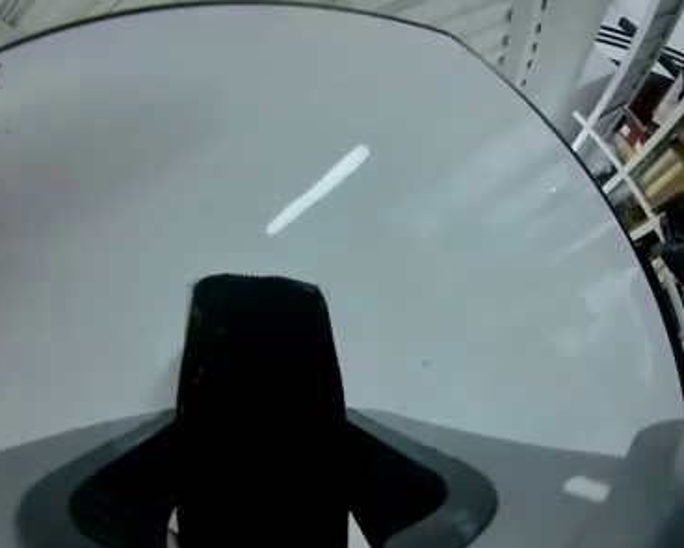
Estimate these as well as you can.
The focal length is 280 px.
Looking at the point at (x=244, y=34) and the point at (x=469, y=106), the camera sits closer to the point at (x=244, y=34).
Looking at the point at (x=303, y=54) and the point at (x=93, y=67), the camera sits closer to the point at (x=93, y=67).
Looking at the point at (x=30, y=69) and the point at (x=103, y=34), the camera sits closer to the point at (x=30, y=69).
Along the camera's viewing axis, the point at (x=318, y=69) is 264 mm out.
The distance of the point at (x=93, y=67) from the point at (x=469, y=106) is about 451 mm.
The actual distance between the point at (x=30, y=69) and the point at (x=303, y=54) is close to 318 mm.
